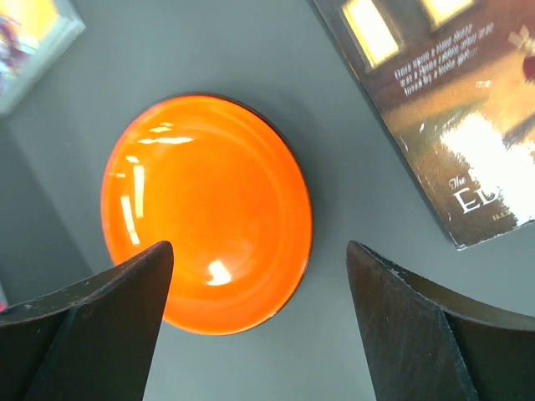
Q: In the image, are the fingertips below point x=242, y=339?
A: No.
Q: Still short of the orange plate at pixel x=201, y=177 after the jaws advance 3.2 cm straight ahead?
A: Yes
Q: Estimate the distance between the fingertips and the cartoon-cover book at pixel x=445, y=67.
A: It's 12.5 cm.
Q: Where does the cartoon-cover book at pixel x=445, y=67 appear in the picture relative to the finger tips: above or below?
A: In the picture, the cartoon-cover book at pixel x=445, y=67 is above the finger tips.
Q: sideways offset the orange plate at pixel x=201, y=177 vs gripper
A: Estimate: 4.0 cm left.
